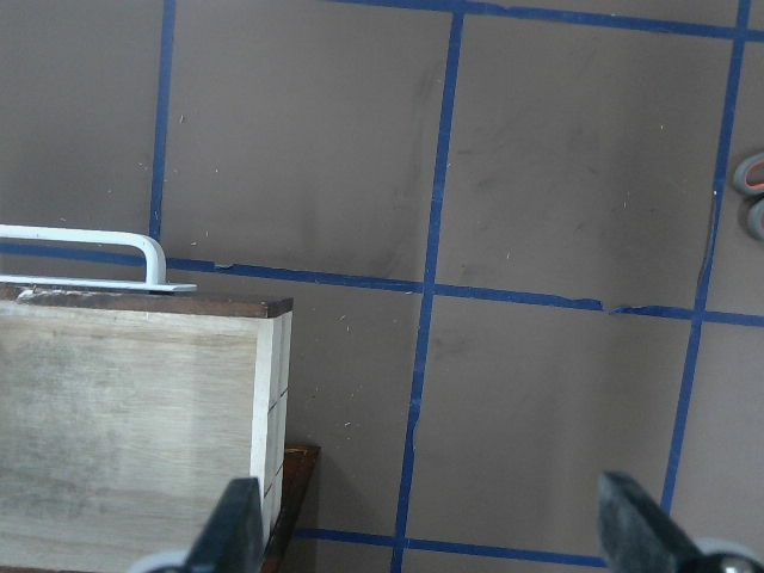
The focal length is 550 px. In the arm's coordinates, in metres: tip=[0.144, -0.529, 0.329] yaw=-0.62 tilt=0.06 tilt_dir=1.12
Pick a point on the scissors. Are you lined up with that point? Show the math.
Scissors: at (744, 179)
Spot straight below the gripper: (405, 336)
Error right in the picture ≈ 0.289 m
Error up in the picture ≈ 0.130 m
Picture right, in the arm's axes = (cos(yaw), sin(yaw)) = (cos(-0.62), sin(-0.62)) = (0.814, -0.581)
Picture up, in the arm's axes = (-sin(yaw), cos(yaw)) = (0.581, 0.814)
Move = error right * picture right + error up * picture up = 0.289 * (0.814, -0.581) + 0.130 * (0.581, 0.814) = (0.311, -0.062) m
Target = tip + move = (0.144, -0.529) + (0.311, -0.062) = (0.455, -0.591) m
Distance to move = sqrt(0.311^2 + (-0.062)^2) = 0.317 m
Lined up (within 0.02 m)? 0.317 >= 0.02, so no
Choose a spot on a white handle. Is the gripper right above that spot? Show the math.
White handle: at (155, 281)
Spot straight below the gripper: (405, 336)
Error right in the picture ≈ -0.151 m
Error up in the picture ≈ 0.057 m
Picture right, in the arm's axes = (cos(yaw), sin(yaw)) = (cos(-0.62), sin(-0.62)) = (0.814, -0.581)
Picture up, in the arm's axes = (-sin(yaw), cos(yaw)) = (0.581, 0.814)
Move = error right * picture right + error up * picture up = -0.151 * (0.814, -0.581) + 0.057 * (0.581, 0.814) = (-0.090, 0.134) m
Target = tip + move = (0.144, -0.529) + (-0.090, 0.134) = (0.054, -0.395) m
Distance to move = sqrt((-0.090)^2 + 0.134^2) = 0.161 m
Lined up (within 0.02 m)? 0.161 >= 0.02, so no
